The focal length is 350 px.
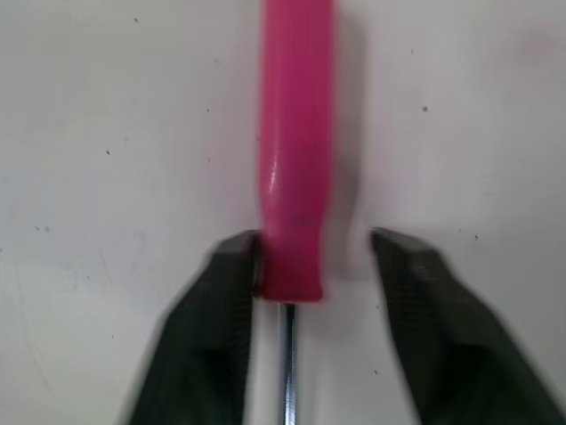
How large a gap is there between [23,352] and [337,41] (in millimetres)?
131

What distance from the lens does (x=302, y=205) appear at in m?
0.100

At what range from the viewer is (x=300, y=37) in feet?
0.313

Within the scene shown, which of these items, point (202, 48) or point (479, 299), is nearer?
point (479, 299)

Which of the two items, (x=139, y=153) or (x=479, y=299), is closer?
(x=479, y=299)

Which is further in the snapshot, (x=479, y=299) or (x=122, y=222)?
(x=122, y=222)

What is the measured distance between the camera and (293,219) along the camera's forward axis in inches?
3.91

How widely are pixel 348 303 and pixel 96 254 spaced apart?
2.94 inches

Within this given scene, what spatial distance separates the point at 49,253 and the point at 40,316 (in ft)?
0.062

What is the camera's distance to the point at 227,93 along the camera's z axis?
97mm

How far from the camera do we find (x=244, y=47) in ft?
0.316

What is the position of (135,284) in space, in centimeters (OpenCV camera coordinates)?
(-4.3, 2.1, 10.2)

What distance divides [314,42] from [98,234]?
84mm

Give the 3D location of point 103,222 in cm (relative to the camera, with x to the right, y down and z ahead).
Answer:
(-5.3, 0.3, 10.3)

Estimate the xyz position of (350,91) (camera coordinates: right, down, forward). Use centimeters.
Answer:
(1.9, -3.3, 9.6)

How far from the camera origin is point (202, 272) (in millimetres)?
87

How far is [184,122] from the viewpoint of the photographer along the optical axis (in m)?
0.100

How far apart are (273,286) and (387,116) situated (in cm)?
5.8

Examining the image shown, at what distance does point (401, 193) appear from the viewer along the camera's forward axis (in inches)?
3.83

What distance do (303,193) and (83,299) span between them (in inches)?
2.84

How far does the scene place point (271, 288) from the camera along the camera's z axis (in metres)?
0.099
